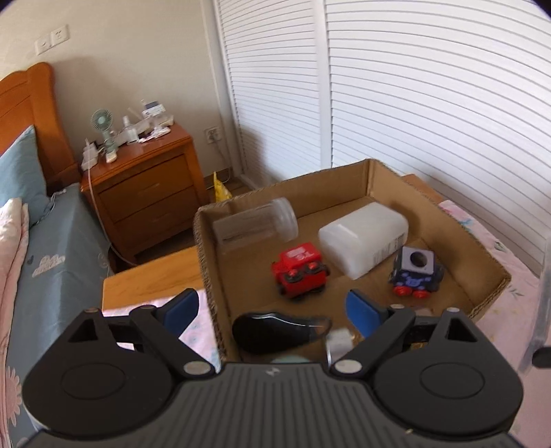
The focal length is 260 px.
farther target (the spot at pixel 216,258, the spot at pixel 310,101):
the spot at pixel 310,101
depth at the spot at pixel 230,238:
29 cm
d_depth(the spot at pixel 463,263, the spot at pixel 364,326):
10 cm
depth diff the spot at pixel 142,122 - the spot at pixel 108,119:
15 cm
